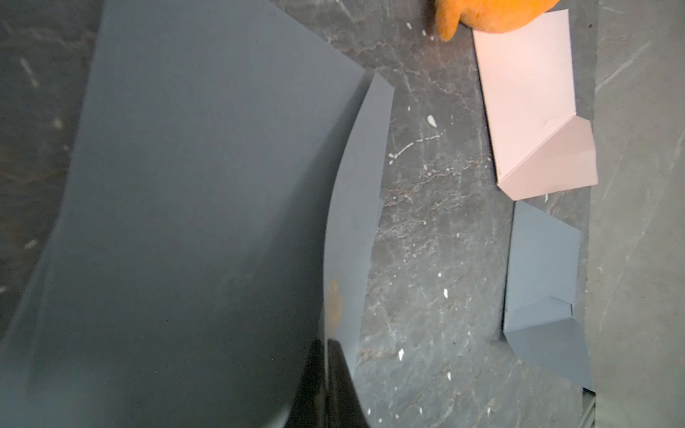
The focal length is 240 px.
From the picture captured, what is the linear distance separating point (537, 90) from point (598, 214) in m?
0.342

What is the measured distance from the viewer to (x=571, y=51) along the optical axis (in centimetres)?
29.3

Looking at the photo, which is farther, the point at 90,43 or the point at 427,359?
the point at 427,359

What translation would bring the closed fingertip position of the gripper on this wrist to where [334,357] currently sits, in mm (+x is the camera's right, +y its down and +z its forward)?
(1, -6, -15)

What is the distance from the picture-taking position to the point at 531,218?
238 millimetres

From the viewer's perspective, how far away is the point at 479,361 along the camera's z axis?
0.630 ft

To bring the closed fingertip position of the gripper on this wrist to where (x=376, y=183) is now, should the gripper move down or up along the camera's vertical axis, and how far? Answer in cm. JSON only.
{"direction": "up", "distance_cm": 6.5}

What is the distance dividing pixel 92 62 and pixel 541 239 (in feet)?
1.155

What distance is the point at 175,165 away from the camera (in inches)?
2.94

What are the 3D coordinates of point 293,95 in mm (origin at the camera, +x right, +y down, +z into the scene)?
(-14, -44, 95)

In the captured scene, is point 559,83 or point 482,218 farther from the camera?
point 559,83

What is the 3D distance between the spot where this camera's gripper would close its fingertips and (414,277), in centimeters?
7.2

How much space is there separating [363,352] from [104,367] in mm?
102

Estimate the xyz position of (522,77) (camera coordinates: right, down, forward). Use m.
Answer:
(0.172, -0.114, 0.214)

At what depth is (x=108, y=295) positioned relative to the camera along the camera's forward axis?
2.61 inches

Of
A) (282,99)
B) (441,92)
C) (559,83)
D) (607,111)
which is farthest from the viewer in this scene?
(607,111)

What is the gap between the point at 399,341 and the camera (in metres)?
0.139

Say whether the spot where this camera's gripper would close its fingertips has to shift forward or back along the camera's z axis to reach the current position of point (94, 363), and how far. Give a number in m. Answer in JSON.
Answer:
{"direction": "back", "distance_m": 0.030}

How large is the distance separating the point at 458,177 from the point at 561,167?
156 millimetres

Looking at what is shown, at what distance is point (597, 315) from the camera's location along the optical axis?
42.1cm

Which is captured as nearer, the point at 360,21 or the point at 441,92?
the point at 360,21

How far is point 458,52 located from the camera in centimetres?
15.9

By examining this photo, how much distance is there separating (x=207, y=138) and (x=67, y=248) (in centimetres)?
4.5

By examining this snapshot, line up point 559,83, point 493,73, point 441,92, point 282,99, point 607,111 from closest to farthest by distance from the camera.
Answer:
point 282,99
point 441,92
point 493,73
point 559,83
point 607,111

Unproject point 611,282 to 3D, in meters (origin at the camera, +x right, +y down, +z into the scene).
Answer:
(0.479, 0.107, 0.407)

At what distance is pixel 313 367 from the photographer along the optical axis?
77 millimetres

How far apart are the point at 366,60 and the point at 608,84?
549 millimetres
